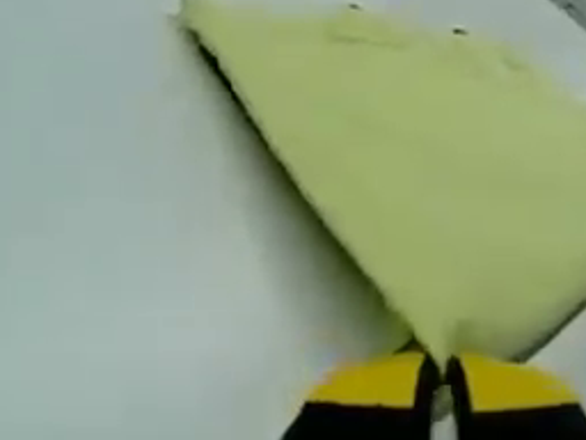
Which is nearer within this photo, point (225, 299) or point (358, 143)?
point (225, 299)

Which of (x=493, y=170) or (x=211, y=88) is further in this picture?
(x=493, y=170)

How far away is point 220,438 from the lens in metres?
0.111

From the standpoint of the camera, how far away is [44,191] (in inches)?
5.24

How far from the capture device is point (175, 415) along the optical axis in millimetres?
111

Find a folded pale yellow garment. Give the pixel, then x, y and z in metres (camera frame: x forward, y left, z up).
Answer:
(426,152), at (0.211, -0.061, 0.031)

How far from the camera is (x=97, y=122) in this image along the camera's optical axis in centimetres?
15.8

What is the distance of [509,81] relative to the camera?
331mm

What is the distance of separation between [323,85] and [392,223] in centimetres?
8.1

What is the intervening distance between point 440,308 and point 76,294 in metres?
0.110

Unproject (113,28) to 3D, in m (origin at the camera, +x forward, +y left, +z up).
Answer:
(0.191, 0.084, 0.078)

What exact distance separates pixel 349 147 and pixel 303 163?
26mm

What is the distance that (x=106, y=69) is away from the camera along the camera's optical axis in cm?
17.5

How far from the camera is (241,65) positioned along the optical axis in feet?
0.656

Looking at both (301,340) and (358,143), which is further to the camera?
(358,143)

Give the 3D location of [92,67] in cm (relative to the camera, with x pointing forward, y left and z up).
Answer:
(17.2, 8.2, 5.5)

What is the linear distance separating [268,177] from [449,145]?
9.9cm

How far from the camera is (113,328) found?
119mm
